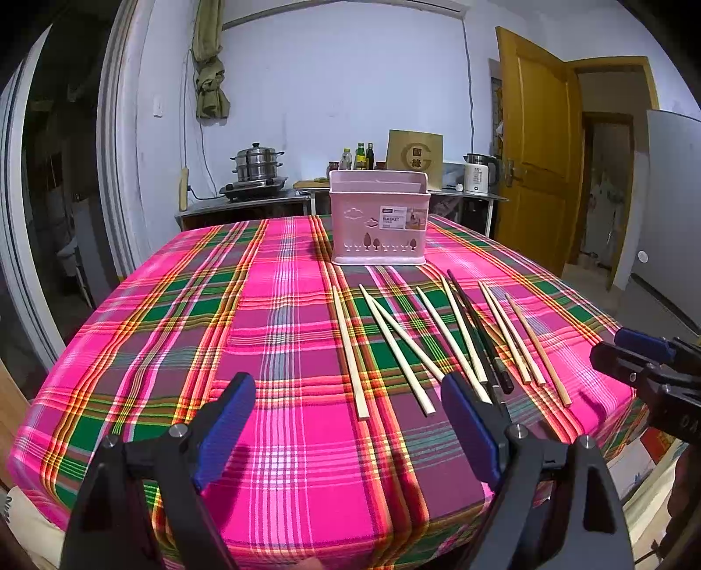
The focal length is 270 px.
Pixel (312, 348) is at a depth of 0.2 m.
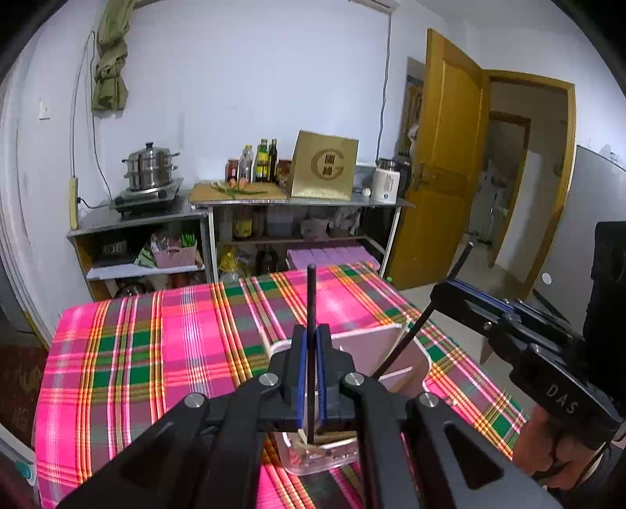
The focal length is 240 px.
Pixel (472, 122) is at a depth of 1.2 m.
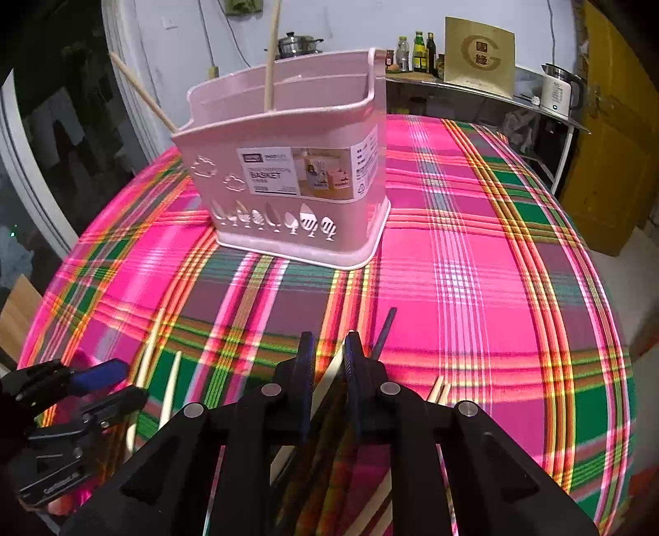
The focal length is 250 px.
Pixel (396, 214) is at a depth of 0.2 m.
